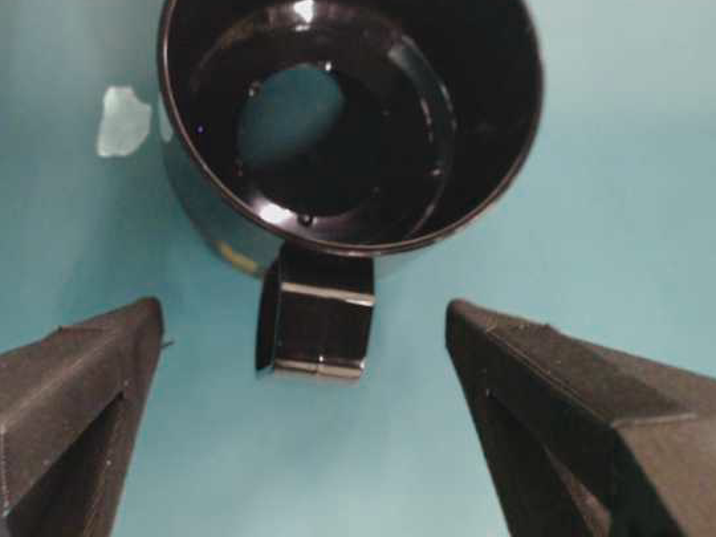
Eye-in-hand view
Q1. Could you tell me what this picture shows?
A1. A glossy black cup-like object with a blocky handle rests on a pale blue-green surface, with two dark gripper fingers reaching in from the lower corners.

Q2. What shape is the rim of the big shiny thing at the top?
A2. Round, like a circle.

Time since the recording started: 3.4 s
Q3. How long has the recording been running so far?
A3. The recording has been running for 3.4 s.

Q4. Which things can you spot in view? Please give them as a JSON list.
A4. ["black cup-like object", "blocky black handle", "left gripper finger", "right gripper finger", "pale blue-green surface", "small whitish patch"]

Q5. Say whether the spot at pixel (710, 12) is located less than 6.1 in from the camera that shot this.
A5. no

